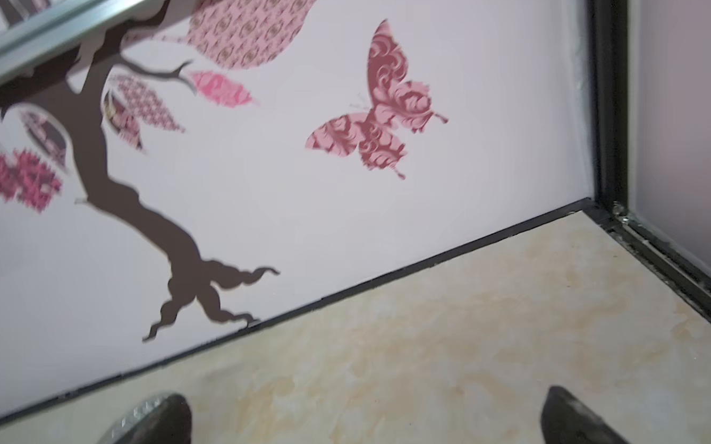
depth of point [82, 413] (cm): 56
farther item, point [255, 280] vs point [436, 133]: point [255, 280]
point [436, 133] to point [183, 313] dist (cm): 47
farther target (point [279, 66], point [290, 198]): point [290, 198]
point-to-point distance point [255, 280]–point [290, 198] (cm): 14
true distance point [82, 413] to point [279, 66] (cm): 56
